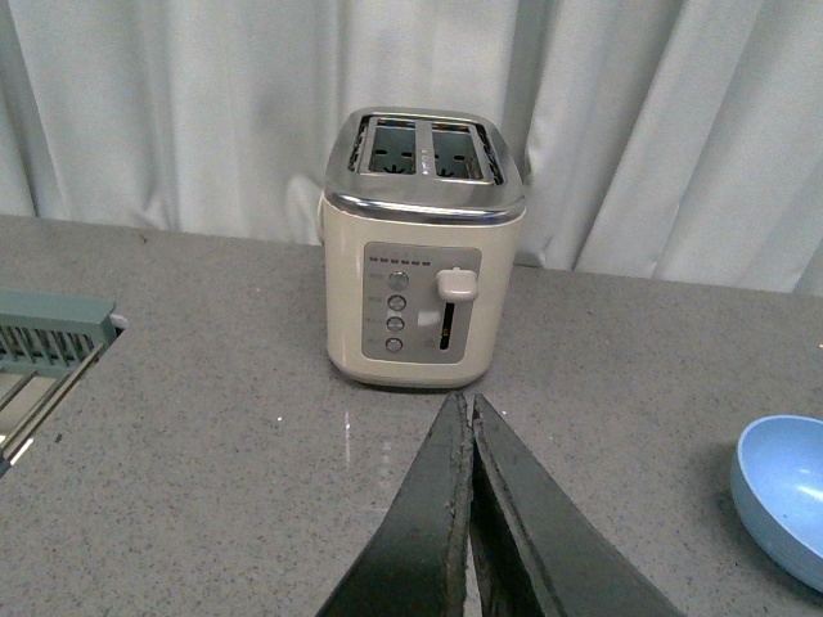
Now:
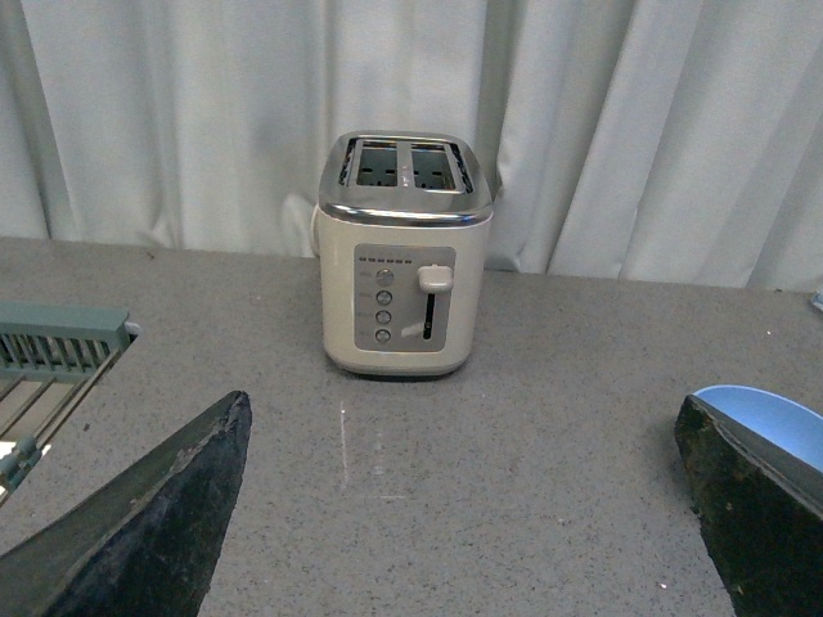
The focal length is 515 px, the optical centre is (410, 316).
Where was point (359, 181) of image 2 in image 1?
[371, 166]
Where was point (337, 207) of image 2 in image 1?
[345, 198]
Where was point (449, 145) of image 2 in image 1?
[474, 127]
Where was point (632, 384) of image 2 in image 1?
[670, 403]
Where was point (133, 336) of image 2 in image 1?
[119, 329]
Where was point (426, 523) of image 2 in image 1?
hidden
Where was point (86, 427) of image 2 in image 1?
[58, 438]
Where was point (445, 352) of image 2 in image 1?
[463, 364]
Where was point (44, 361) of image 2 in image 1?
[24, 353]
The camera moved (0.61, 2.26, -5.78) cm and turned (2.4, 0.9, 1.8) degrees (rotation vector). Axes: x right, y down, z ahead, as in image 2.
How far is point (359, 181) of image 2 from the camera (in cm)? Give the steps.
Match in image 1: (371, 166)
Lens distortion: small
Without the rotation = (371, 166) rotated by (-2.4, -0.9, -1.8) degrees = (359, 190)
Shift in y = 190 − 181 = 9 px, too small to triangulate
Estimated depth ≈ 48.0 cm
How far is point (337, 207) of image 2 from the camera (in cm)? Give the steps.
Match in image 1: (345, 198)
Lens distortion: small
Without the rotation = (345, 198) rotated by (-2.4, -0.9, -1.8) degrees = (334, 222)
Shift in y = 222 − 207 = 15 px
Pixels from centre = 222 − 316 = -94 px
Depth = (focal length × move down − pixels from centre × move ahead) ÷ shift = (515 × 2.26 − (-94) × (-5.78)) ÷ 15 = (1163.9 − 543.32) ÷ 15 = 620.58 ÷ 15 = 41.4 cm
